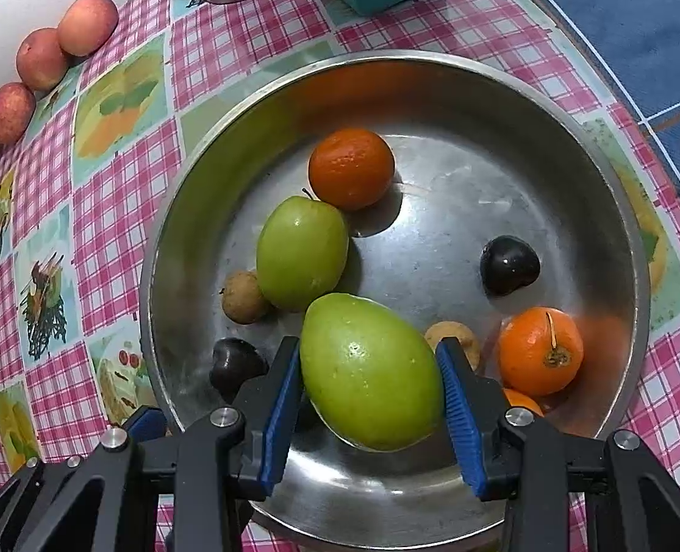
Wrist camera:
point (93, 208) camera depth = 24.5 centimeters
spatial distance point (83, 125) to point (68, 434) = 26.9 centimeters
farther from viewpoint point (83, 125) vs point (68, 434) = point (83, 125)
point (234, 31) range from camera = 23.4 centimeters
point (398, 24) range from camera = 19.9 centimeters
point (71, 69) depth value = 31.1 centimeters
